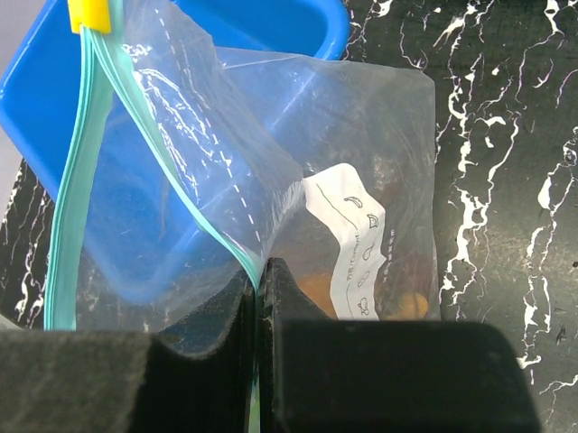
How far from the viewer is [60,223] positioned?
14.5 cm

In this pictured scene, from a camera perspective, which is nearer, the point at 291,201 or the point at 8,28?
the point at 291,201

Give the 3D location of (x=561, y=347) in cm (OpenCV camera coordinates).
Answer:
(21.1, 10.2, 30.3)

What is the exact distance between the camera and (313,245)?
17.7cm

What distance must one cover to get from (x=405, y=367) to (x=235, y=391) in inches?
2.36

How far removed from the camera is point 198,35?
5.54 inches

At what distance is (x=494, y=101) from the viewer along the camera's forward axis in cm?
35.5

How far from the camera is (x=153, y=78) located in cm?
12.0

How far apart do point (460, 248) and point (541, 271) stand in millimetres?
63

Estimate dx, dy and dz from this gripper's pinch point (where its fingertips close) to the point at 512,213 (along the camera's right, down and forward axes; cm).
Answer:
(20.1, -2.1, 18.5)

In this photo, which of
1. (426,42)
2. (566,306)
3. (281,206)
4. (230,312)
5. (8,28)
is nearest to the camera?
(230,312)

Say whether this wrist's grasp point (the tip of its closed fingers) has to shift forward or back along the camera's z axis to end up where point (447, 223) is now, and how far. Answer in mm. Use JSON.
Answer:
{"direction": "forward", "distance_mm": 205}

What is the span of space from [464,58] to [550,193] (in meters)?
0.15

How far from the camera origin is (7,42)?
2.094 feet

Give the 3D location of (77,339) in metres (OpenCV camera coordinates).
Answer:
(-0.018, 0.011, 0.033)

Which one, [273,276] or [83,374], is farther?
[273,276]

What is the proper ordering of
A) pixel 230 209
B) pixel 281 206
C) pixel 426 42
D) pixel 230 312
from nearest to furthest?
pixel 230 312
pixel 230 209
pixel 281 206
pixel 426 42

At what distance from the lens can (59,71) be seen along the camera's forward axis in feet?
1.70

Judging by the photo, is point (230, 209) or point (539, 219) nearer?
point (230, 209)

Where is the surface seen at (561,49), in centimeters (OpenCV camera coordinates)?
(23.4, -14.4, 33.9)

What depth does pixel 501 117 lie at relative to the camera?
0.35 meters

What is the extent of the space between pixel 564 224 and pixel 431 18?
0.23m

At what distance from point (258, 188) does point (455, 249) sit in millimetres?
273

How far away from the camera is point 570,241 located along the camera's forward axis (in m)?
0.31

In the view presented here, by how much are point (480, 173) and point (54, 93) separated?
543 mm

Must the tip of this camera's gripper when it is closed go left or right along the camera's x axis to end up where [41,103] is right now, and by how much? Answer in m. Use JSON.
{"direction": "left", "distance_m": 0.330}

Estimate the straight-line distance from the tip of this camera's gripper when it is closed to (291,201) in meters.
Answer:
0.03
